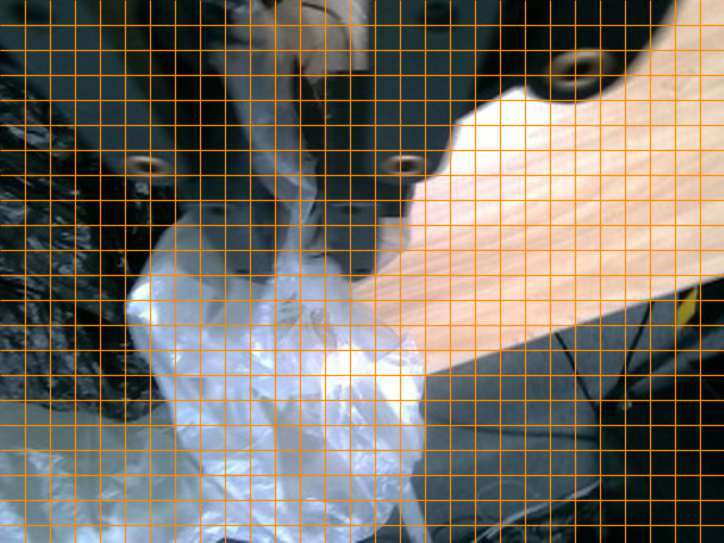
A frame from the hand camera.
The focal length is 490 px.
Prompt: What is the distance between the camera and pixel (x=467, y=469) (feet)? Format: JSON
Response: {"result_ft": 4.9}

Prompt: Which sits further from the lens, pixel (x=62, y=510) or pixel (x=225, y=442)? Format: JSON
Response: {"result": "pixel (x=62, y=510)"}

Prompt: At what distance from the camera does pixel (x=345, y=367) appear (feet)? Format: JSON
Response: {"result_ft": 0.4}

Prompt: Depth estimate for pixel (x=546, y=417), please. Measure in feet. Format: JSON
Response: {"result_ft": 4.6}

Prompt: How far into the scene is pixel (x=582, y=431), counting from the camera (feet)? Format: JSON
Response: {"result_ft": 4.8}

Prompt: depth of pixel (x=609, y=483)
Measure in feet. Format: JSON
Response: {"result_ft": 4.8}

